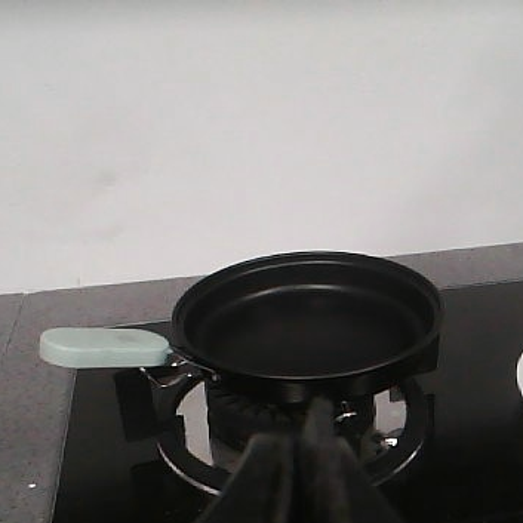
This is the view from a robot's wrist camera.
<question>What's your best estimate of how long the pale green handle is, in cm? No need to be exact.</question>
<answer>Probably 7 cm.</answer>
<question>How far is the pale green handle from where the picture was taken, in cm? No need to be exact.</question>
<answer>35 cm.</answer>
